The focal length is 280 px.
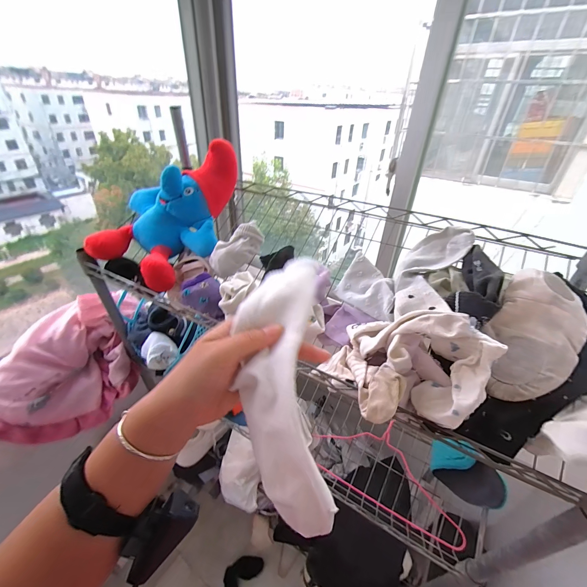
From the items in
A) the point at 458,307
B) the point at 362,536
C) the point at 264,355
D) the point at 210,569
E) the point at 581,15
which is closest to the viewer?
the point at 264,355

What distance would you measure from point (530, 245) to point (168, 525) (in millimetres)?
609

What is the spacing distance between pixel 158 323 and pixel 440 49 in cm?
83.1

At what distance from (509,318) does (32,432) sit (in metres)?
0.954

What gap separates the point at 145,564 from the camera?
24.9 cm

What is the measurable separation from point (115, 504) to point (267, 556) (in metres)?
1.306

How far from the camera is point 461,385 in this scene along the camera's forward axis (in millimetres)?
310

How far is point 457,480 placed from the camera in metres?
0.553

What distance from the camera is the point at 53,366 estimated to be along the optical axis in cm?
67.8

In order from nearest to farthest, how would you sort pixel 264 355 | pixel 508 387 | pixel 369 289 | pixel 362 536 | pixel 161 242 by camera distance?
pixel 264 355 → pixel 508 387 → pixel 369 289 → pixel 161 242 → pixel 362 536

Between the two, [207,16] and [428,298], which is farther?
[207,16]

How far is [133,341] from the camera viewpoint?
73.5cm

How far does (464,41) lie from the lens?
6.581 ft

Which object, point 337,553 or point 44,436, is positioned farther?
point 337,553

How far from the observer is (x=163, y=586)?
108.0 cm

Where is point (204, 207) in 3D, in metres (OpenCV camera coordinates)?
(-0.199, -0.194, 0.637)

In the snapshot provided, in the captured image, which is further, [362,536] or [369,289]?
[362,536]

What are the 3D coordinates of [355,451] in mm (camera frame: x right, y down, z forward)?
(197, 498, 893)

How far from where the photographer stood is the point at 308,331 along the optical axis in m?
0.461

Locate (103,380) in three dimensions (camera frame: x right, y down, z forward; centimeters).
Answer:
(-48.6, 22.3, 72.4)

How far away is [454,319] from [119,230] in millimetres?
616

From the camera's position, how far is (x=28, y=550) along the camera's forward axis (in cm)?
22.5

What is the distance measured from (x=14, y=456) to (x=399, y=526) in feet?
2.758
